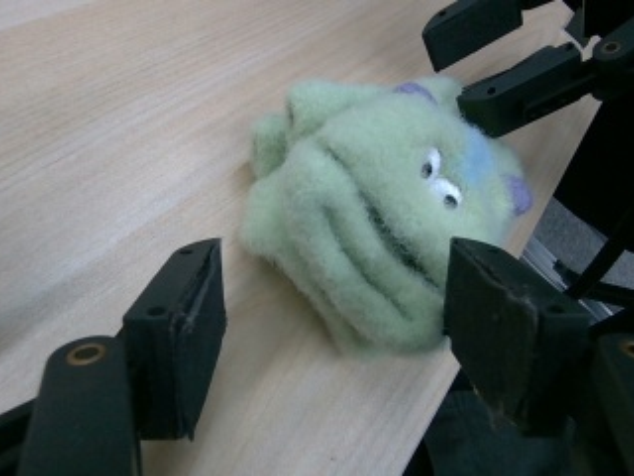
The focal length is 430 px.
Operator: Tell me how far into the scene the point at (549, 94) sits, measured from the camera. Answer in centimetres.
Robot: About 15.5cm.
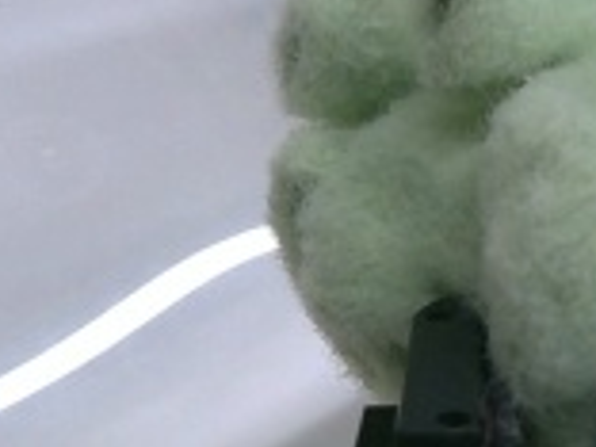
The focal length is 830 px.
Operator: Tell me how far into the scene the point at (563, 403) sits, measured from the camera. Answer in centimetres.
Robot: About 7.7cm.
